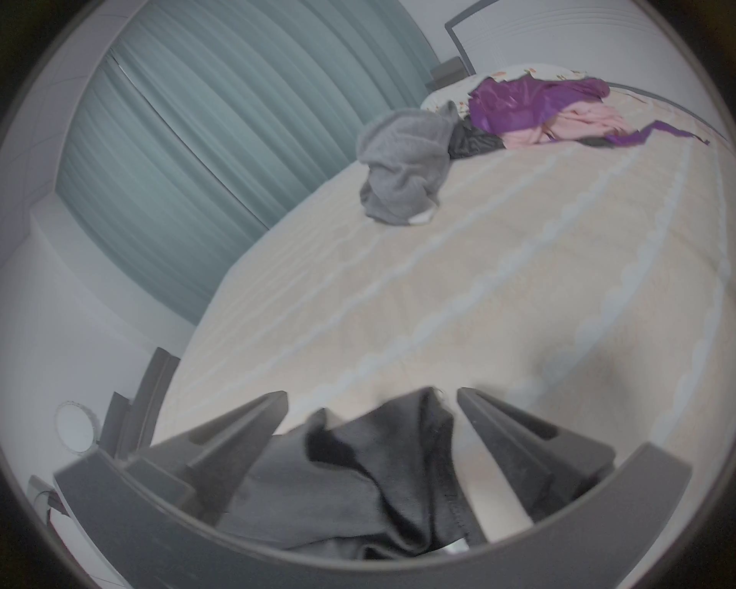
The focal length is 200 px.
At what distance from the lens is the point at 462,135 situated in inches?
10.66

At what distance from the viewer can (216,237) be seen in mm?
1356

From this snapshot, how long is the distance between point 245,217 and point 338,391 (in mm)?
1588

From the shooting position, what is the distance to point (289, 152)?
3.504ft

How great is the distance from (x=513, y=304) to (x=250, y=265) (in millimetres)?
855

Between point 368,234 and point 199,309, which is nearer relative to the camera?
point 368,234

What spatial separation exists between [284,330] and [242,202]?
1.435 metres

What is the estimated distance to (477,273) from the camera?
0.490 feet

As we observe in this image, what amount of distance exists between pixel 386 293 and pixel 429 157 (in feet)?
0.738

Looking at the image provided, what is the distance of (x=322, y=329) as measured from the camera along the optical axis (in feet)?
0.719

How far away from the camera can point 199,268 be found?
1.522m

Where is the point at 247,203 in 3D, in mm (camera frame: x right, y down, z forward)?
(-875, -662, 1235)

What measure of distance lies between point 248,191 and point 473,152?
145.8 cm

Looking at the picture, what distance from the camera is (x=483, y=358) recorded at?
0.112 meters

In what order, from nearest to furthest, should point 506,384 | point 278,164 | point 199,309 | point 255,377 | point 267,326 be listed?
1. point 506,384
2. point 255,377
3. point 267,326
4. point 278,164
5. point 199,309

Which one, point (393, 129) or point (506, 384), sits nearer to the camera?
point (506, 384)

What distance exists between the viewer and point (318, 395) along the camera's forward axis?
0.167 meters

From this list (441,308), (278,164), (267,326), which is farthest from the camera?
(278,164)

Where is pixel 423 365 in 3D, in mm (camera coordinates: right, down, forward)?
(39, 50, 133)

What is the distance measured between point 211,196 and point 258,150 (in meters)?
0.503

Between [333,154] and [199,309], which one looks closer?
[333,154]

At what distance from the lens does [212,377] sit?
338 mm

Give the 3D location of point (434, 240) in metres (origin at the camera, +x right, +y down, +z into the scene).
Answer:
(0.071, -0.058, 0.203)
